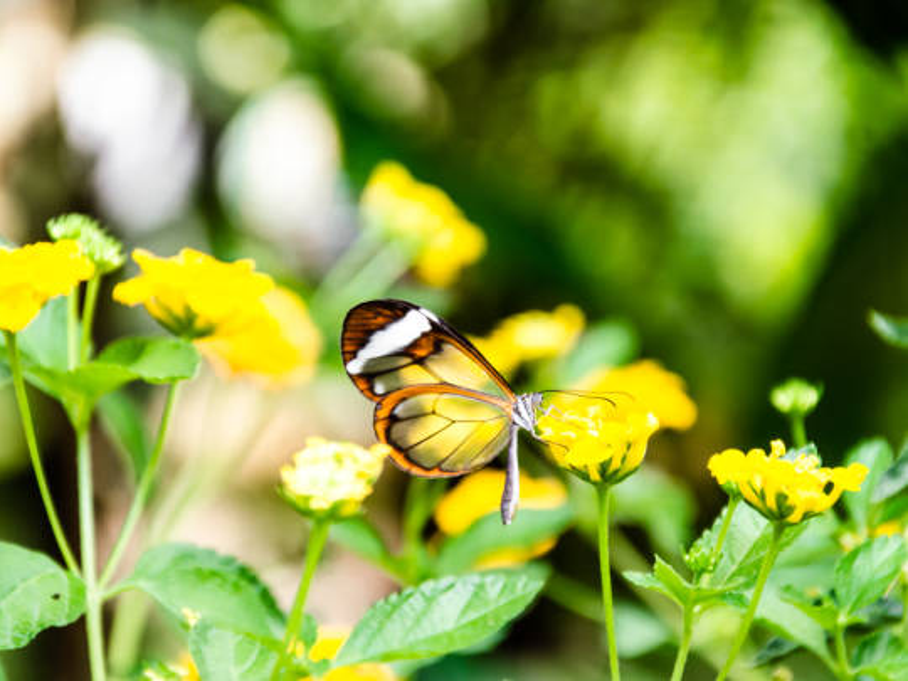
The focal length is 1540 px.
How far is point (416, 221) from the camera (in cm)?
44.1
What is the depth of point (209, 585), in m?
0.26
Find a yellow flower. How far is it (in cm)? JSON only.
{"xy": [5, 281], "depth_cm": 25.6}
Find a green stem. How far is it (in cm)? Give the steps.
Position in the image: (37, 454)
Edges: (4, 332), (76, 574)
Apparent size = √((76 - 4)² + (574 - 332)²) = 252 px
Actual size ≈ 4.2 cm
Depth = focal length × actual size / apparent size = 1540 × 4.2 / 252 = 25.7 cm
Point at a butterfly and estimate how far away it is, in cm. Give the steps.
Position in the image: (434, 394)
Edges: (350, 310), (517, 476)
Apparent size = √((517 - 350)² + (476 - 310)²) = 235 px
Actual size ≈ 4.5 cm
Depth = focal length × actual size / apparent size = 1540 × 4.5 / 235 = 29.5 cm
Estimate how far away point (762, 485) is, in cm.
24.3
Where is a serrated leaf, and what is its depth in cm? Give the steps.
Position in the image: (439, 616)
Edges: (333, 661), (545, 577)
Apparent size = √((545 - 333)² + (661 - 577)²) = 228 px
Actual size ≈ 3.7 cm
Depth = focal length × actual size / apparent size = 1540 × 3.7 / 228 = 25.0 cm
